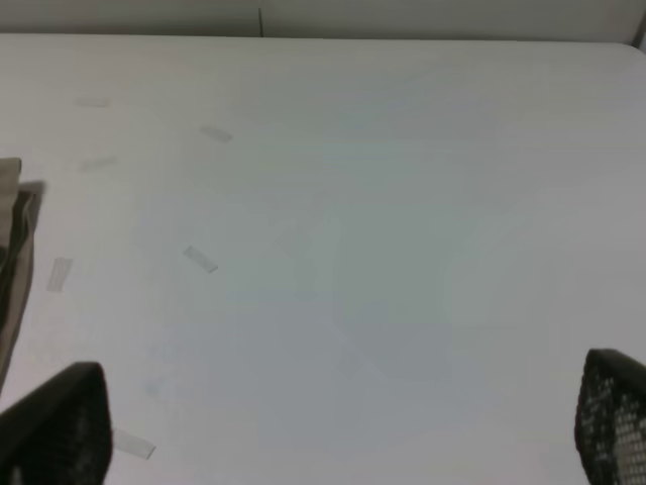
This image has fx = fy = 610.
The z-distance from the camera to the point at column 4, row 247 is 468 mm.
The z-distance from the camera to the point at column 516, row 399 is 410 mm.
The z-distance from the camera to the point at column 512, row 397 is 411 mm.
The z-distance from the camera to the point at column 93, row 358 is 426 mm.
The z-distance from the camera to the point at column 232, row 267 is 478 mm.
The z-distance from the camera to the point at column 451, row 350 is 434 mm.
